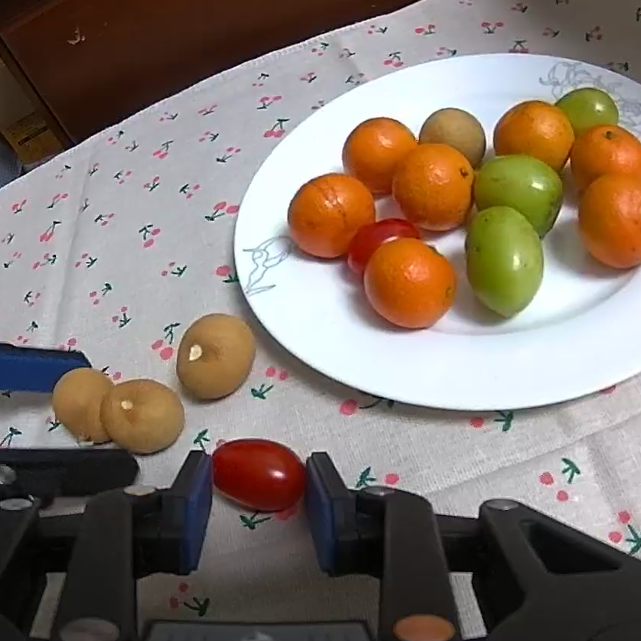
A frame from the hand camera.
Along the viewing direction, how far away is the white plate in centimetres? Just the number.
15.5
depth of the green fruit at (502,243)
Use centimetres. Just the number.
16.3
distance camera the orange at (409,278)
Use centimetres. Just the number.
17.1
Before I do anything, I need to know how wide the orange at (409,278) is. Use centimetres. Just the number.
3.0
